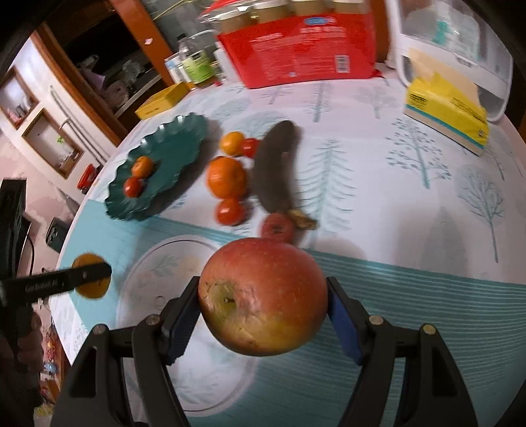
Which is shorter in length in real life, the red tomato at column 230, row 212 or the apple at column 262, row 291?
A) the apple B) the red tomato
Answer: B) the red tomato
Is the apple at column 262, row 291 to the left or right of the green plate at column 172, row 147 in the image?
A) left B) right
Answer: B) right
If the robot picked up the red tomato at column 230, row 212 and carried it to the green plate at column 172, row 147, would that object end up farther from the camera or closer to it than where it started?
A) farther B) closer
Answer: A) farther
